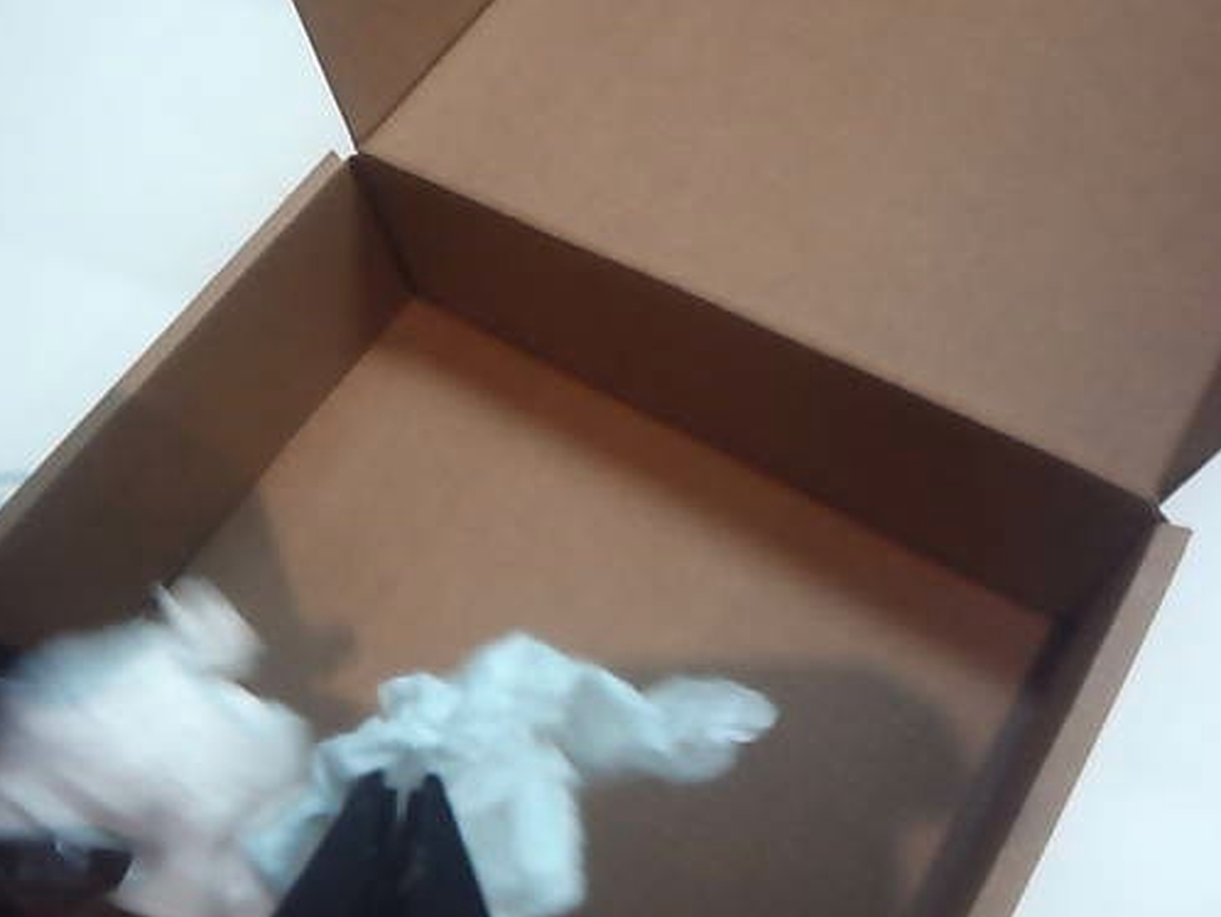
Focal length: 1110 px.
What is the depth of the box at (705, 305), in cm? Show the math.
True span ≈ 19.9 cm
Opposite edges: (351, 125), (1179, 546)
Span in the image = sqrt((1179 - 351)^2 + (546 - 125)^2) = 929 px
Distance from the camera = focal length * true span / span in the image = 1110 * 19.9 / 929 = 23.8 cm
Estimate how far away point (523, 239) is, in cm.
26.2
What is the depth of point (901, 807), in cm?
23.1
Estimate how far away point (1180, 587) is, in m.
0.245
